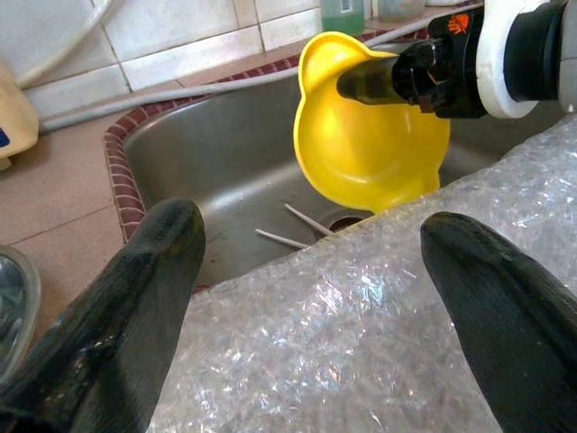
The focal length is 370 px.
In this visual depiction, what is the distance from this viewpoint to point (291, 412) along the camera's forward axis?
0.093 meters

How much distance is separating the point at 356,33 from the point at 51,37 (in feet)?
1.235

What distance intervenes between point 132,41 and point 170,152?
0.152m

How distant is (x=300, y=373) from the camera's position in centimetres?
9.9

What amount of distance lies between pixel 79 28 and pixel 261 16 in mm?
226

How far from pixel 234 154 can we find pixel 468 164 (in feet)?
0.982

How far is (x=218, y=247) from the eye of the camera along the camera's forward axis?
1.406 ft

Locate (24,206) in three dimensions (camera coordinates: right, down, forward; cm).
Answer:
(-20.0, -0.7, 27.0)

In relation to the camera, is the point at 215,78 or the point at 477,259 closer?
the point at 477,259

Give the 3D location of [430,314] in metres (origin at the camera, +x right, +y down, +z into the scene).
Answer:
(0.041, 0.029, 0.107)

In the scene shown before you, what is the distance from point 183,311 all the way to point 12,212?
0.823 feet

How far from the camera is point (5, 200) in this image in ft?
0.924

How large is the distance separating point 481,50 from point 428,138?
8.7 centimetres

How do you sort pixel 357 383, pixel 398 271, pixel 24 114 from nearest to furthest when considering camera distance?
1. pixel 357 383
2. pixel 398 271
3. pixel 24 114

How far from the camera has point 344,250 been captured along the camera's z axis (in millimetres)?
123

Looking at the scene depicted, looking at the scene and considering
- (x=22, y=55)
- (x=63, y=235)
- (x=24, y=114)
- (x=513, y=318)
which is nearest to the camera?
(x=513, y=318)

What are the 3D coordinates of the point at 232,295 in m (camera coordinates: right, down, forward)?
(-0.019, 0.025, 0.114)

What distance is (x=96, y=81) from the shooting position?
43.6cm

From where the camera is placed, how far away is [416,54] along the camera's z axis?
0.687 feet

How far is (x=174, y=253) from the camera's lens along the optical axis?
0.081 metres

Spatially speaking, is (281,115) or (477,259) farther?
(281,115)

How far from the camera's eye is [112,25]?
0.420 meters

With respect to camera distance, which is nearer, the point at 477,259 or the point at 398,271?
the point at 477,259
